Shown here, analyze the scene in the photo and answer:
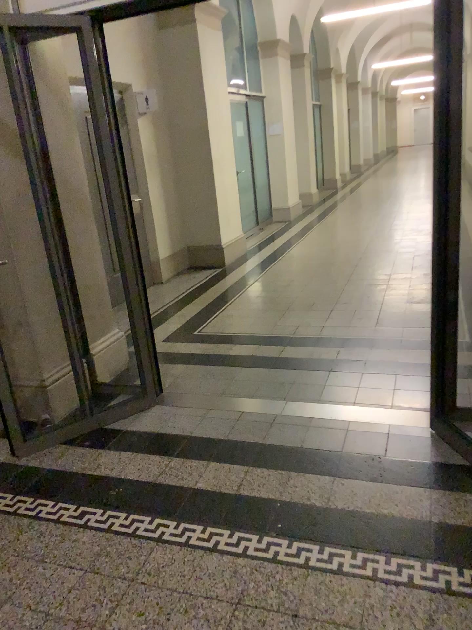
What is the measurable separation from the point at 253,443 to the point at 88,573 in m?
1.00

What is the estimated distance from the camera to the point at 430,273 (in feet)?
7.77

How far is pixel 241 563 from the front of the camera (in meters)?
1.91

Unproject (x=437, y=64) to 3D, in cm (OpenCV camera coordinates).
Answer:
(84, -101, 216)

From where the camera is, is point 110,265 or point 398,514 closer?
point 398,514

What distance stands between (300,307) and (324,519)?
2.67 meters

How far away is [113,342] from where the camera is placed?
3.63m

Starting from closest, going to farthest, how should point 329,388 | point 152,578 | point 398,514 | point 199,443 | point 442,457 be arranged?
point 152,578
point 398,514
point 442,457
point 199,443
point 329,388

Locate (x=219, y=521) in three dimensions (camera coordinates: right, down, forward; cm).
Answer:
(-7, 86, 212)

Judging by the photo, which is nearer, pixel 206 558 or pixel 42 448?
pixel 206 558

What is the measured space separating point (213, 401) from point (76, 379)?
0.85 meters

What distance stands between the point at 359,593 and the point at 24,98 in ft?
8.93

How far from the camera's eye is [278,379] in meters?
3.35

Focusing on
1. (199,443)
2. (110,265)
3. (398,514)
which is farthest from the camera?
(110,265)

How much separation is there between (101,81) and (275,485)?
2122 mm

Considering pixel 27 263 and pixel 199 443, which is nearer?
pixel 199 443

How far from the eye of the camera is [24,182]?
9.29ft

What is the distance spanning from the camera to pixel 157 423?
2949mm

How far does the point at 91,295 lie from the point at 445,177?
2295 millimetres

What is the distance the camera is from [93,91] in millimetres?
2643

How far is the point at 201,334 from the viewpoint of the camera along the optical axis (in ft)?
13.9

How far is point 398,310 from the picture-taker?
420 cm

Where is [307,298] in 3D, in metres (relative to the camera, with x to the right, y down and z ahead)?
(0.67, -0.09, 4.82)
